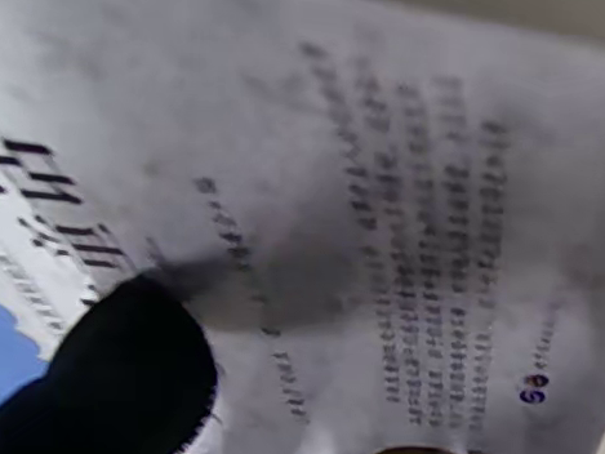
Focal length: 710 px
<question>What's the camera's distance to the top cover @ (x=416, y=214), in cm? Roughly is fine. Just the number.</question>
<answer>10</answer>
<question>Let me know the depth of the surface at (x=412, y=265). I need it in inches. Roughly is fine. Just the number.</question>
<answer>4</answer>
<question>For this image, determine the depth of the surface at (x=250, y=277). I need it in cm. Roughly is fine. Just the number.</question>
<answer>12</answer>
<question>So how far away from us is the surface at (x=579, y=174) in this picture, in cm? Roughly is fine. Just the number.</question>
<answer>9</answer>
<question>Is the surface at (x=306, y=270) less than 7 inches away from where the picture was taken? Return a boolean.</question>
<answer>True</answer>
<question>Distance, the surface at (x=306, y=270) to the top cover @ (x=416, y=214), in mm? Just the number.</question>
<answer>22</answer>
